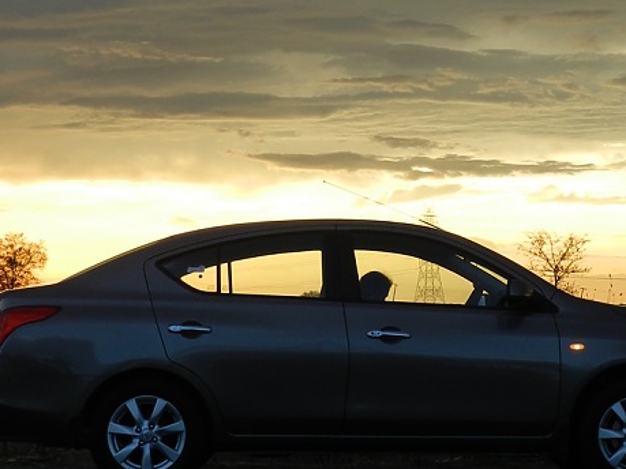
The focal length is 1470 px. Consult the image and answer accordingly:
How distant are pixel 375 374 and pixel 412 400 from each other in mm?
319

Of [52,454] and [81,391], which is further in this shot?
[52,454]

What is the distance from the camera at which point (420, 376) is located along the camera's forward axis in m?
10.4

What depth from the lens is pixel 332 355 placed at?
10.4 m

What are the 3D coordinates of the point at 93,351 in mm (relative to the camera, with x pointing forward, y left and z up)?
(10381, 1534, -815)

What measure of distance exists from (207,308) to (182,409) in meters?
0.74

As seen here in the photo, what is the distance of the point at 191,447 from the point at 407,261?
205cm

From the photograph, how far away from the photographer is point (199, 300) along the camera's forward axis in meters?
10.6

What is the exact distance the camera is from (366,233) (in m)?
10.8

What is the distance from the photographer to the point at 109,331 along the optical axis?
10.4 m

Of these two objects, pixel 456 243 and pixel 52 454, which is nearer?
pixel 456 243

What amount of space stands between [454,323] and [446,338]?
0.13 metres

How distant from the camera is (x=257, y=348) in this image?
10425 mm

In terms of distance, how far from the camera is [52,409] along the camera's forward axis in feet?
34.1

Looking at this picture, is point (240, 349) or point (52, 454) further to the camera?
point (52, 454)

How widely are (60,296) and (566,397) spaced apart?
3673 mm

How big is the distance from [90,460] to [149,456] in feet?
9.32

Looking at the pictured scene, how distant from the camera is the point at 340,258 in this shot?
1071cm

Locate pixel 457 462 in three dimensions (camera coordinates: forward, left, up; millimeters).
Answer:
(13079, -1282, -2025)

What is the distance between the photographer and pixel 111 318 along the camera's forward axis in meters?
10.5

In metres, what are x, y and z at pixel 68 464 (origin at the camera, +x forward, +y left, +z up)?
(12.67, 2.08, -1.96)
